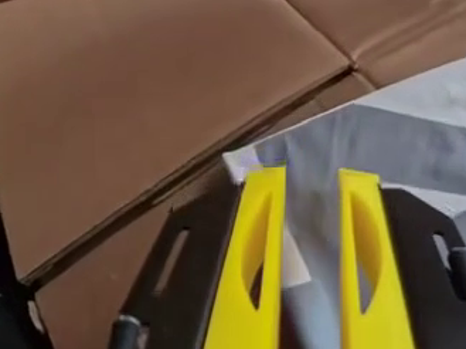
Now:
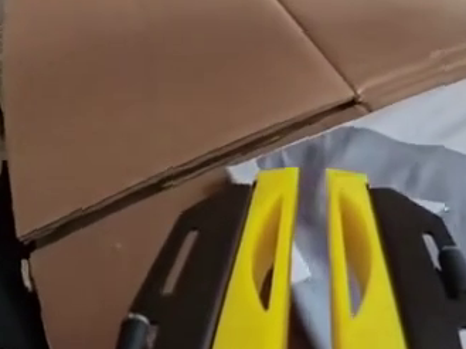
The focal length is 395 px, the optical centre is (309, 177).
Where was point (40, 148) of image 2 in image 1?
[27, 186]
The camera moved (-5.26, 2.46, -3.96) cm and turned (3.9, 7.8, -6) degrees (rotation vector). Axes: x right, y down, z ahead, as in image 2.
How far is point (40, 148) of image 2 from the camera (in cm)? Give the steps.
In image 1: (27, 186)
Lens distortion: too large to triangulate
Estimated depth ≈ 30.2 cm
